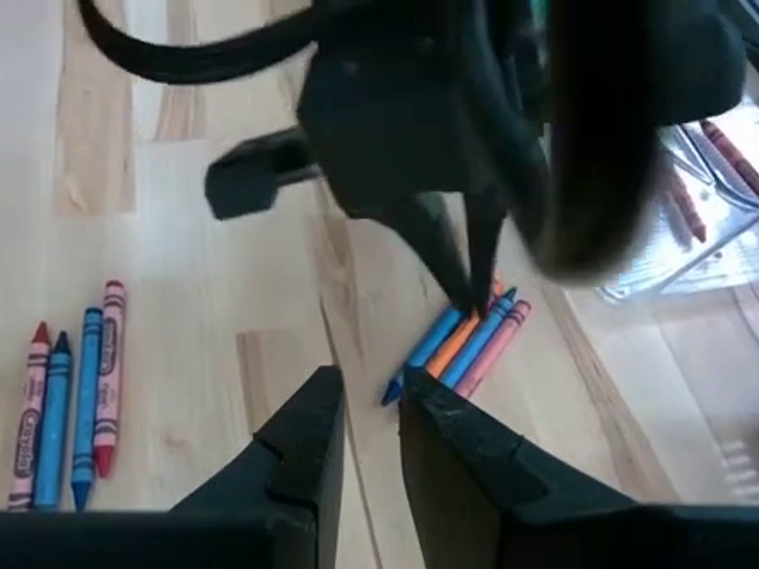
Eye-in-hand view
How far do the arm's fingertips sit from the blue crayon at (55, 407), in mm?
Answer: 184
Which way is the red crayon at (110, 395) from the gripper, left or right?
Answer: left
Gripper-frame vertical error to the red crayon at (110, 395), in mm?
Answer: down by 67
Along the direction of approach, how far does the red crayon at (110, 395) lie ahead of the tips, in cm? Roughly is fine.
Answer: 12
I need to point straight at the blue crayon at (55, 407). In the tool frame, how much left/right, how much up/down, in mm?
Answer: left by 128, down by 69
